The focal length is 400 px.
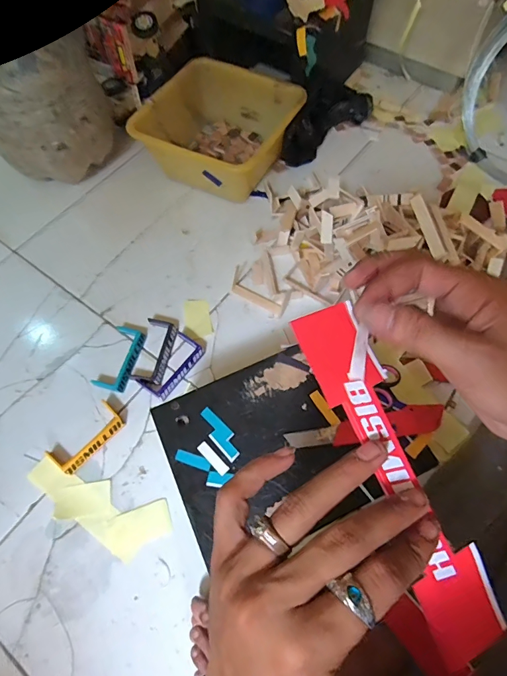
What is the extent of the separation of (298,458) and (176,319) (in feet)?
1.126

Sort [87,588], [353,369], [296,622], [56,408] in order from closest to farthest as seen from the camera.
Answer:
1. [296,622]
2. [353,369]
3. [87,588]
4. [56,408]

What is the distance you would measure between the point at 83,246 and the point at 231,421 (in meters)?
0.523

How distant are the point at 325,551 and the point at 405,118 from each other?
972 millimetres

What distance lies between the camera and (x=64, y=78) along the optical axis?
0.674 meters

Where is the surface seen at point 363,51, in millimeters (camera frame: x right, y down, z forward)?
(256, -669, 931)

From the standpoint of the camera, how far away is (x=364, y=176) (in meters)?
0.826

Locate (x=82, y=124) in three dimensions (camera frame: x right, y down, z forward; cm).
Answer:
(-31.7, -39.5, 73.7)

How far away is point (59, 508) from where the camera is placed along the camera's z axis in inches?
22.17

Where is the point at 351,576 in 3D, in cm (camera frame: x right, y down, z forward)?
(4.3, 10.5, 17.6)

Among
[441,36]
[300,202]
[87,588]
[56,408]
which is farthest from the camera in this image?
[441,36]

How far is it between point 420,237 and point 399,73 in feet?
1.916

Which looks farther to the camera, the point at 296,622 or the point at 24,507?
the point at 24,507

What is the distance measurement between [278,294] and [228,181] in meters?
0.234

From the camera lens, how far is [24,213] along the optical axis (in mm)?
794

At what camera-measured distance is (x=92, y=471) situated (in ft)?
1.913

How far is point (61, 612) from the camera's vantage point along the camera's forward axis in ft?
1.671

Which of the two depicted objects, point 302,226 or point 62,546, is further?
point 302,226

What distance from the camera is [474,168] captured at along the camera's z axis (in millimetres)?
830

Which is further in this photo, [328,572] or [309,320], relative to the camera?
[309,320]

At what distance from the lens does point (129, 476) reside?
578 millimetres

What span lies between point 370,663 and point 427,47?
42.99 inches

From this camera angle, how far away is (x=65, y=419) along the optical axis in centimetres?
61.7
